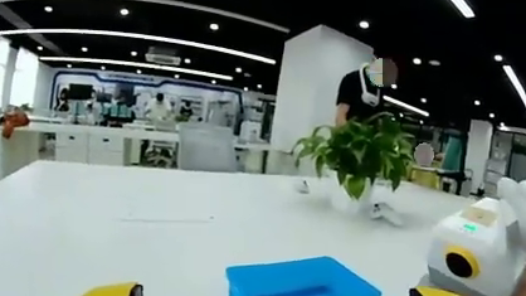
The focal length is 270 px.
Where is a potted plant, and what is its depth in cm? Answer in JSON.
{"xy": [369, 150], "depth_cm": 73.0}
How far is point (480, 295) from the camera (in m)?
0.122
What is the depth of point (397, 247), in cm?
57.2
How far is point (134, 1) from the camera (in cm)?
289.5
